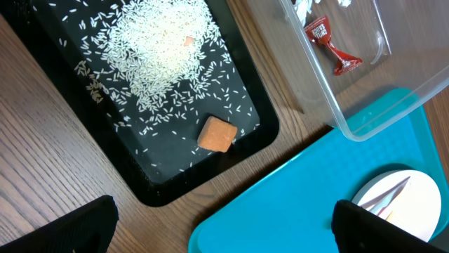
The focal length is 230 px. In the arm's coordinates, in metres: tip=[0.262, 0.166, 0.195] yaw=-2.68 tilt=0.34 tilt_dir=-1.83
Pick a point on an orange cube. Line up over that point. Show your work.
Orange cube: at (219, 132)
Where the gripper would land: (188, 122)
Error right in the image ≈ 0.034 m
Error up in the image ≈ -0.009 m
Image right, in the arm's axes = (cos(yaw), sin(yaw)) = (cos(-2.68), sin(-2.68)) = (-0.895, -0.445)
Image up, in the arm's axes = (-sin(yaw), cos(yaw)) = (0.445, -0.895)
Move = error right × image right + error up × image up = 0.034 × (-0.895, -0.445) + (-0.009) × (0.445, -0.895) = (-0.034, -0.007) m
Target = tip + move = (0.262, 0.166) + (-0.034, -0.007) = (0.228, 0.159) m
Distance to move = √((-0.034)² + (-0.007)²) = 0.035 m
Already lined up (within 0.02 m)? 0.035 ≥ 0.02, so no
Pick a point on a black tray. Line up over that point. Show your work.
Black tray: at (161, 176)
Where the gripper would land: (188, 122)
Error right in the image ≈ -0.036 m
Error up in the image ≈ -0.069 m
Image right, in the arm's axes = (cos(yaw), sin(yaw)) = (cos(-2.68), sin(-2.68)) = (-0.895, -0.445)
Image up, in the arm's axes = (-sin(yaw), cos(yaw)) = (0.445, -0.895)
Move = error right × image right + error up × image up = -0.036 × (-0.895, -0.445) + (-0.069) × (0.445, -0.895) = (0.002, 0.078) m
Target = tip + move = (0.262, 0.166) + (0.002, 0.078) = (0.264, 0.244) m
Distance to move = √(0.002² + 0.078²) = 0.078 m
Already lined up (within 0.02 m)? 0.078 ≥ 0.02, so no
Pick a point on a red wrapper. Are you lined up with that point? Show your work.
Red wrapper: at (318, 28)
Where the gripper would land: (188, 122)
Error right in the image ≈ 0.159 m
Error up in the image ≈ 0.116 m
Image right, in the arm's axes = (cos(yaw), sin(yaw)) = (cos(-2.68), sin(-2.68)) = (-0.895, -0.445)
Image up, in the arm's axes = (-sin(yaw), cos(yaw)) = (0.445, -0.895)
Move = error right × image right + error up × image up = 0.159 × (-0.895, -0.445) + 0.116 × (0.445, -0.895) = (-0.091, -0.175) m
Target = tip + move = (0.262, 0.166) + (-0.091, -0.175) = (0.171, -0.009) m
Distance to move = √((-0.091)² + (-0.175)²) = 0.197 m
Lined up (within 0.02 m)? 0.197 ≥ 0.02, so no
